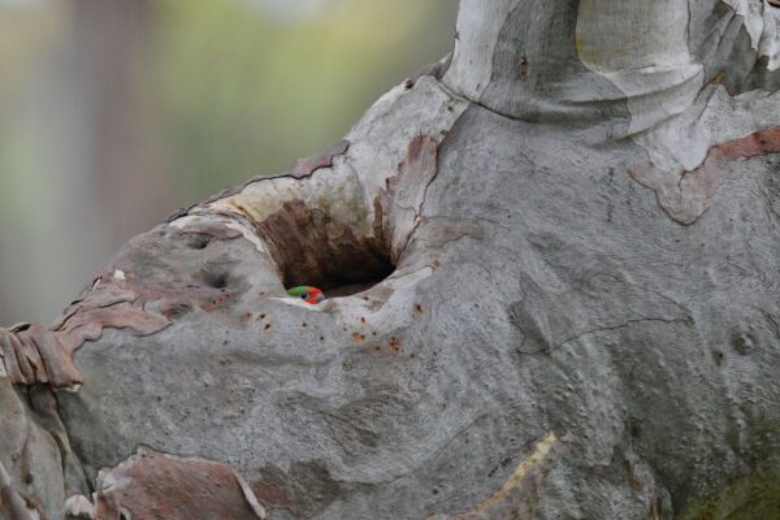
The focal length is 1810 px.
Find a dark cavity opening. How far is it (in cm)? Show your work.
Pixel: (324, 251)
Endpoints: (258, 225), (388, 276)
Apparent span = √((388 - 258)² + (276 - 225)²) = 140 px
Physical span ≈ 11.5 cm
Depth = focal length × physical span / apparent span = 1810 × 11.5 / 140 = 148.7 cm
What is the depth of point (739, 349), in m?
1.324
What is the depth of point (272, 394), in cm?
123.7
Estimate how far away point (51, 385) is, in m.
1.201
